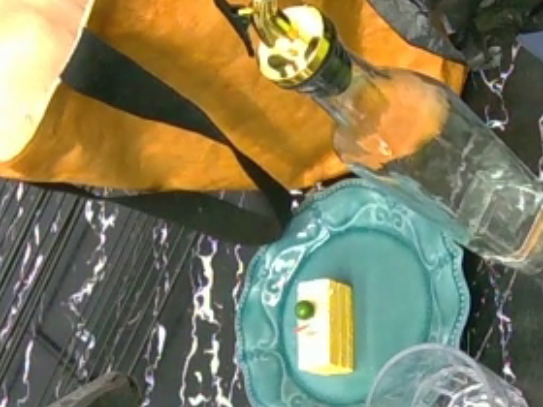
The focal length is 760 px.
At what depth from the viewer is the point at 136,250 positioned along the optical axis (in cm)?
76.5

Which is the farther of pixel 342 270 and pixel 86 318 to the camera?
pixel 86 318

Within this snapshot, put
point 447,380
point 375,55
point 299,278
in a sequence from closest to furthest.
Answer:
point 447,380
point 375,55
point 299,278

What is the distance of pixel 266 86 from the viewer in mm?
522

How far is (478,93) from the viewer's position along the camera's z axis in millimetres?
572

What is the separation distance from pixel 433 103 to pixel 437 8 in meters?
0.043

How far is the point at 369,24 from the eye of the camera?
1.842 feet

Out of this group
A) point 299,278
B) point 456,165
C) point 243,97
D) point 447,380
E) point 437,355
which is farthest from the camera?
point 299,278

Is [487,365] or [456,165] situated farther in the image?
[487,365]

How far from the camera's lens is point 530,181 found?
0.438 m

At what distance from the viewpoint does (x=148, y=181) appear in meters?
0.589

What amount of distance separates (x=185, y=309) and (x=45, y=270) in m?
0.224

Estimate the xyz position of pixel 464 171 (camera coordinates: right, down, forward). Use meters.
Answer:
(0.099, -0.017, 0.386)

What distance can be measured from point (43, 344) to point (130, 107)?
43.0 centimetres

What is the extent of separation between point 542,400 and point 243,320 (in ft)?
0.822

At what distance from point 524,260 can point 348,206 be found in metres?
0.159

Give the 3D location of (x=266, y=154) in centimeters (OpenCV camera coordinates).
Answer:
(-0.3, -3.6, 58.5)

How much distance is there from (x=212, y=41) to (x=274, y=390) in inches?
10.30

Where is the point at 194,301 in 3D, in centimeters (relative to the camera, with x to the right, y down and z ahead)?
(-6.8, 8.9, 69.1)

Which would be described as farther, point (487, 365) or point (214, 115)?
point (214, 115)

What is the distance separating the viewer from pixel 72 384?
75.9 centimetres

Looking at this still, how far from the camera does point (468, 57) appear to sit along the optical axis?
1.163 feet

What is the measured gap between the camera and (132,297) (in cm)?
74.5
